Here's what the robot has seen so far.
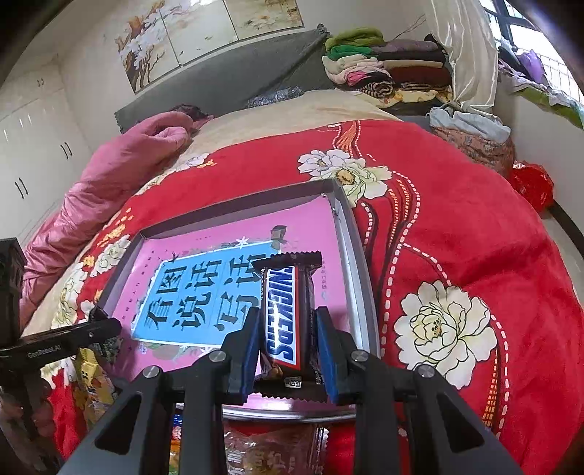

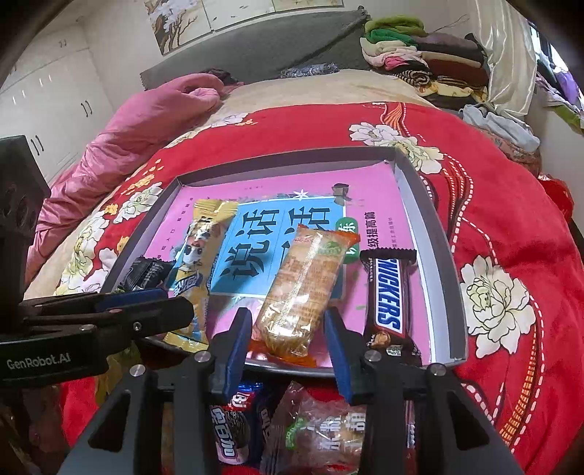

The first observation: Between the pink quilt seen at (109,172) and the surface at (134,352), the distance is 682 mm.
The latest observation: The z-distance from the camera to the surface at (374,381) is 64 mm.
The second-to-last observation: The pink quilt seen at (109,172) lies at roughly 532 mm from the camera.
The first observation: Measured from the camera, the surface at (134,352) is 175 mm away.
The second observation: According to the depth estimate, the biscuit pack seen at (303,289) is 133 mm from the camera.
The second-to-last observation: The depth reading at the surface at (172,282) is 233 mm.
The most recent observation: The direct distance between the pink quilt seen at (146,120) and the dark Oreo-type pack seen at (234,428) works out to 811 mm.
